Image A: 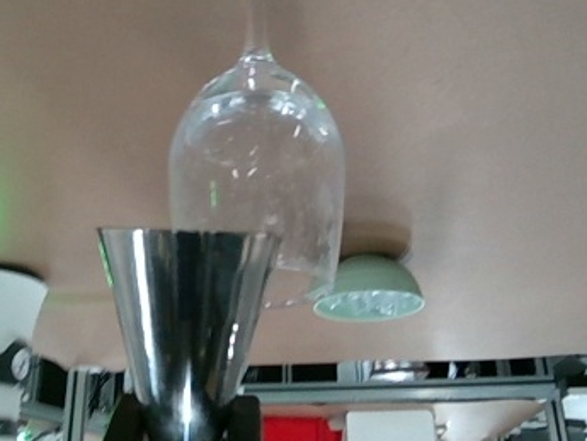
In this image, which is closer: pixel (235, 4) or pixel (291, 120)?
Pixel (291, 120).

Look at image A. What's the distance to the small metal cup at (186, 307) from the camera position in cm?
13.3 centimetres.

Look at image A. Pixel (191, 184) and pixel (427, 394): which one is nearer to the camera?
Pixel (191, 184).

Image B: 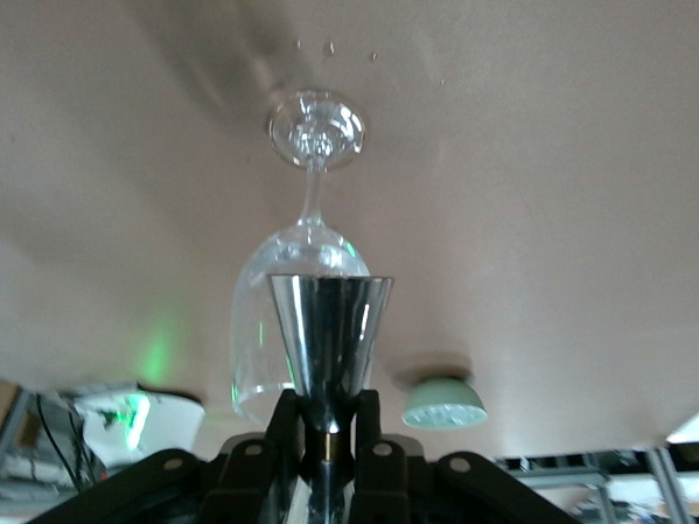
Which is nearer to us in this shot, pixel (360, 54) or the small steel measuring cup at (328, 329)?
The small steel measuring cup at (328, 329).

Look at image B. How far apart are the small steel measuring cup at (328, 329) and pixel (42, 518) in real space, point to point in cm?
7.6 centimetres.

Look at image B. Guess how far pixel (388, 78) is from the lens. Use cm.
28.6 centimetres.

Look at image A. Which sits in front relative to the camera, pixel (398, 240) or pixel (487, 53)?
Pixel (487, 53).

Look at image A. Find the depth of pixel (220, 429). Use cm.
14.2 centimetres.

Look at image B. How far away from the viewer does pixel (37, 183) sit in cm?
36.5 centimetres.

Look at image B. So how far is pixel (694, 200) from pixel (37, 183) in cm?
54.7 centimetres.

